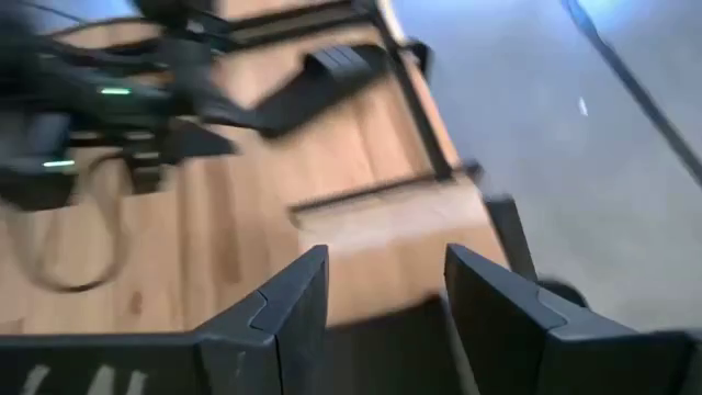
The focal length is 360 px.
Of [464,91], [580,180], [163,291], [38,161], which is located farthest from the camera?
[464,91]

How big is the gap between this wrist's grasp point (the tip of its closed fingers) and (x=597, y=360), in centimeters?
6.5

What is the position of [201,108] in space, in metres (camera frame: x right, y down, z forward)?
(-0.155, -0.091, 0.350)

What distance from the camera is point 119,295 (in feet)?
1.645

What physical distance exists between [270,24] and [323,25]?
107 millimetres

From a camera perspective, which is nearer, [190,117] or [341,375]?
[341,375]

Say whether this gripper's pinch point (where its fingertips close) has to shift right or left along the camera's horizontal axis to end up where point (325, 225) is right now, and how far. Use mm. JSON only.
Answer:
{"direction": "left", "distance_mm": 44}

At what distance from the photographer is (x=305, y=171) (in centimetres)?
57.3

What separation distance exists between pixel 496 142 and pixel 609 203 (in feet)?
1.629

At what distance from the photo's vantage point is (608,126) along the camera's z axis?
1.539 m

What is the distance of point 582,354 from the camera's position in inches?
2.00

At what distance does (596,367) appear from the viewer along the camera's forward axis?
48mm

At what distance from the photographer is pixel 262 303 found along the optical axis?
0.067m

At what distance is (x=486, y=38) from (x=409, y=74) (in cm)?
139.3

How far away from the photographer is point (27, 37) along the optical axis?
0.256 m

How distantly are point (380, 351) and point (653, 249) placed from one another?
149.1cm

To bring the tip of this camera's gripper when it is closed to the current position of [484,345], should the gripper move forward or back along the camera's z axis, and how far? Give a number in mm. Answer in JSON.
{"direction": "back", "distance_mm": 29}

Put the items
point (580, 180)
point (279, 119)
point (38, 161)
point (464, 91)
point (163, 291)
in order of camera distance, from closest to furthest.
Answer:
1. point (38, 161)
2. point (163, 291)
3. point (279, 119)
4. point (580, 180)
5. point (464, 91)

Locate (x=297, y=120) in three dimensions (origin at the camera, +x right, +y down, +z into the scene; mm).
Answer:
(-99, -133, 592)

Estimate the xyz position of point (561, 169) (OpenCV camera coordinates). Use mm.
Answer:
(844, -126, 1460)

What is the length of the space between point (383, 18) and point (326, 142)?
0.967 ft

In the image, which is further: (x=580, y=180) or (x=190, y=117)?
(x=580, y=180)

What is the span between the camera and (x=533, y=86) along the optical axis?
163.7cm

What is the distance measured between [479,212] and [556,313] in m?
0.329

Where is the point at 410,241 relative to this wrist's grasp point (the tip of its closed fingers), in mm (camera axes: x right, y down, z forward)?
(45, 25, 260)

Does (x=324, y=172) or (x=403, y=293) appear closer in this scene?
(x=403, y=293)

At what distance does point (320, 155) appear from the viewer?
585 millimetres
